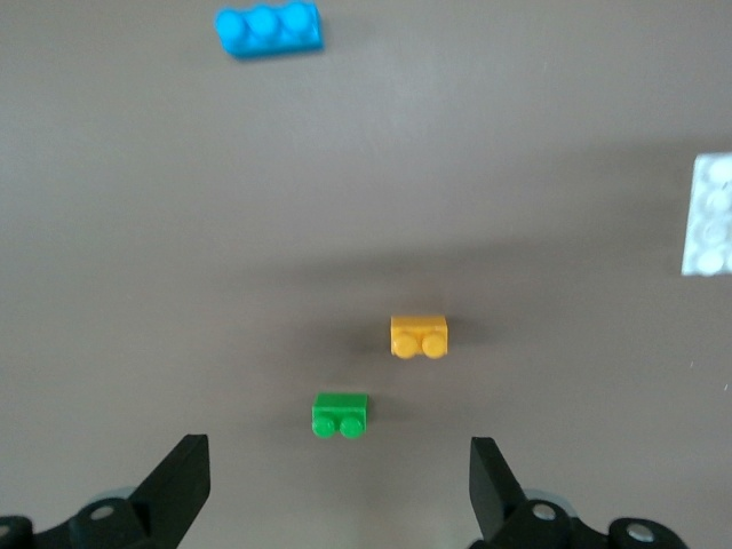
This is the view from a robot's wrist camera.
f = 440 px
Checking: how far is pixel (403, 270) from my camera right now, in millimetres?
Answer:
~510 millimetres
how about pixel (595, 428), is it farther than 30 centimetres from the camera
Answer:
yes
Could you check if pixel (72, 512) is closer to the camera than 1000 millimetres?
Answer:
yes
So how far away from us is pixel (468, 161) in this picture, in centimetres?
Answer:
~47.4 centimetres
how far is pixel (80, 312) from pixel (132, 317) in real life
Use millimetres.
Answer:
~65 millimetres
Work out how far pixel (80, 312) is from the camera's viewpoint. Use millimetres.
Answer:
~540 millimetres
